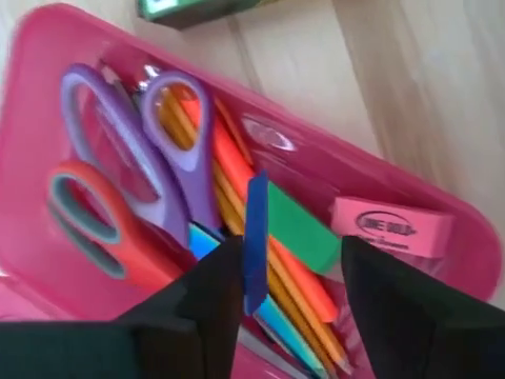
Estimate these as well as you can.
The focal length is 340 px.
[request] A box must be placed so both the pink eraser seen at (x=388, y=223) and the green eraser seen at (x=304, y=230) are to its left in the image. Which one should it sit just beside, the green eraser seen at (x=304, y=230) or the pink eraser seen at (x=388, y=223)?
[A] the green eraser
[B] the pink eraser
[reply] [B] the pink eraser
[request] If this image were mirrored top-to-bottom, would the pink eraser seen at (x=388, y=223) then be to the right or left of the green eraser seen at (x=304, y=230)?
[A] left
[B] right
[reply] [B] right
